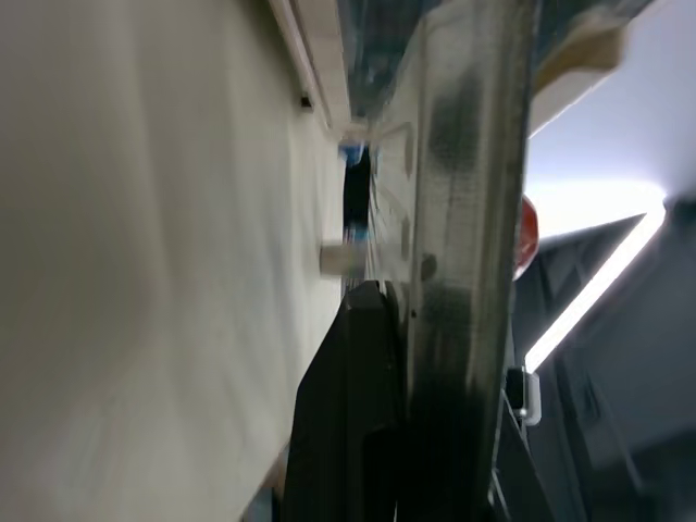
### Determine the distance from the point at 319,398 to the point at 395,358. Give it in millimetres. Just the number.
13

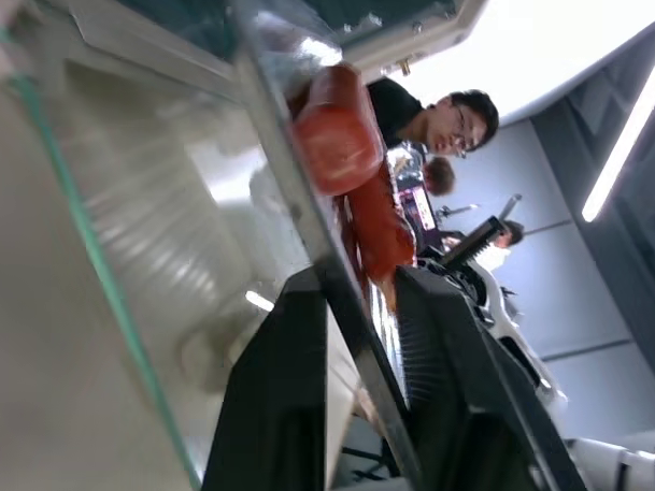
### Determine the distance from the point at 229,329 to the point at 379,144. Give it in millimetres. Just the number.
149

